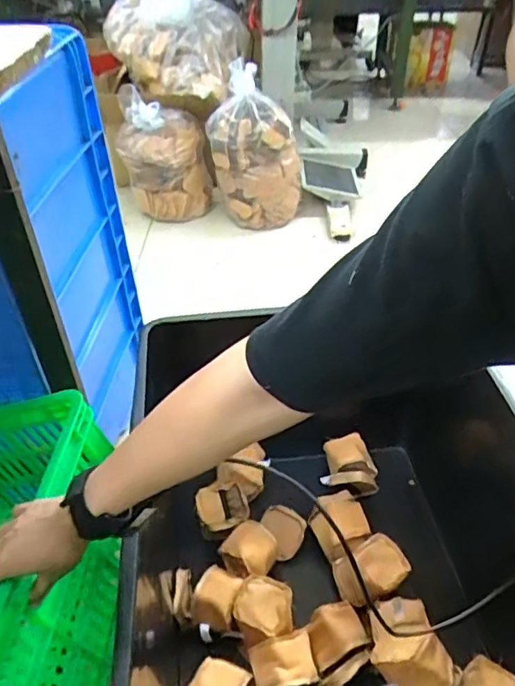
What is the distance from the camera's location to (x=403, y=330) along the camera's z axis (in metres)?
0.290

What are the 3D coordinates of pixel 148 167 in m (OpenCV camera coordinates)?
(-0.352, -0.568, 1.763)

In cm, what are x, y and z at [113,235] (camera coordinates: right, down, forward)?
(-26.8, -19.9, 101.2)

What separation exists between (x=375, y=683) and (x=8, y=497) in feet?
1.979

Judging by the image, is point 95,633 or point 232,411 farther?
point 95,633

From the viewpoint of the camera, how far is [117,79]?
2.044 metres

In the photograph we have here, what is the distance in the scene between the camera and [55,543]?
0.458m

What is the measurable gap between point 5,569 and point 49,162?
2.712 ft

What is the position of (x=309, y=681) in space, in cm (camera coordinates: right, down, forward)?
(6.6, 42.8, 69.0)

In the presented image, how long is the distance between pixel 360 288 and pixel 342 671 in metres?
0.621

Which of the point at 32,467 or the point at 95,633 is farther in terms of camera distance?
the point at 32,467

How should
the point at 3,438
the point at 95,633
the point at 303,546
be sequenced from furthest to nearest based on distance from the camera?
the point at 303,546, the point at 3,438, the point at 95,633

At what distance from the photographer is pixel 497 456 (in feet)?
3.217

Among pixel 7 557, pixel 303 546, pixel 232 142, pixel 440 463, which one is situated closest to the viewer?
pixel 7 557

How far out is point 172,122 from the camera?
1758mm

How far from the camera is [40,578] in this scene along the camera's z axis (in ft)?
1.622

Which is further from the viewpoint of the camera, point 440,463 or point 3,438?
point 440,463

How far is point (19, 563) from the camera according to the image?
1.574 feet

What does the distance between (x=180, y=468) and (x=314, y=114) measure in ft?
7.813

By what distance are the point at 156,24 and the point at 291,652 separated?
1954mm

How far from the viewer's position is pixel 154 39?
188.5cm

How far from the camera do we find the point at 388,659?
0.675 meters

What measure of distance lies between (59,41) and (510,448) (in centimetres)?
96.3
